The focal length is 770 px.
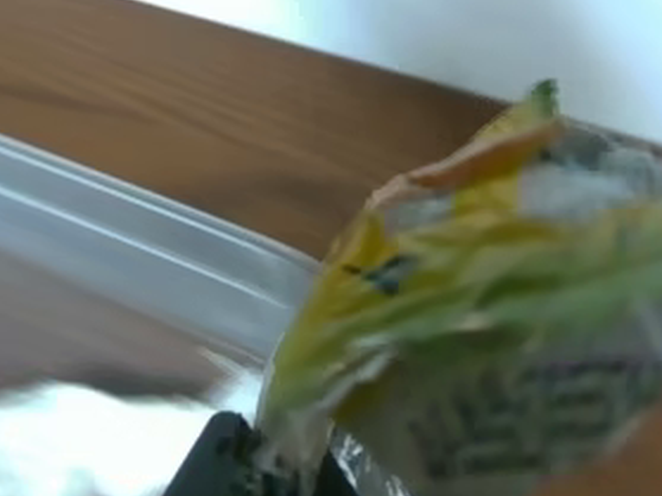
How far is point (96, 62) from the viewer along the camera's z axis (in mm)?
372

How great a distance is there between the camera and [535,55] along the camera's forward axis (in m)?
0.34

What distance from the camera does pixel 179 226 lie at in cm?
33.8

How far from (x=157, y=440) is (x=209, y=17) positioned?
0.22m

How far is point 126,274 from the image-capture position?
0.33 meters

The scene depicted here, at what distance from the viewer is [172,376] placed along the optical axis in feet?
1.01

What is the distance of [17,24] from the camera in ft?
1.24

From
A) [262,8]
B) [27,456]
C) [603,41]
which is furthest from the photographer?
[262,8]

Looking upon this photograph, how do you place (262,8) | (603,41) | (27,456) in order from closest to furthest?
(27,456), (603,41), (262,8)

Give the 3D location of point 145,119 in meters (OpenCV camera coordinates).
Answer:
(-0.089, -0.062, 0.361)

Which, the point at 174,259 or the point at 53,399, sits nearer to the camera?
the point at 53,399

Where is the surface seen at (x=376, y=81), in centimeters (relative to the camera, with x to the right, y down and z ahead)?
(2.1, -8.2, 37.9)

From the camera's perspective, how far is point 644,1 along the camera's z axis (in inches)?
11.86

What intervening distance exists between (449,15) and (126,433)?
0.22 meters

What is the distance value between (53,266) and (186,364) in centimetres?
7.3

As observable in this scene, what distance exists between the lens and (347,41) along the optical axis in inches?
14.67

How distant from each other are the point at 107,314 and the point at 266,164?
0.327 ft

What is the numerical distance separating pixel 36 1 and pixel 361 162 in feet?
0.63

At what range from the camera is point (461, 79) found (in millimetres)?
373

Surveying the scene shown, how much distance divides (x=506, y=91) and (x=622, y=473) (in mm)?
171

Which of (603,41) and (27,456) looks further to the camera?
(603,41)

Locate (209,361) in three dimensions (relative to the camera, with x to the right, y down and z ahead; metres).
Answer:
(-0.049, 0.045, 0.312)

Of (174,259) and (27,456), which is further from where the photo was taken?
(174,259)
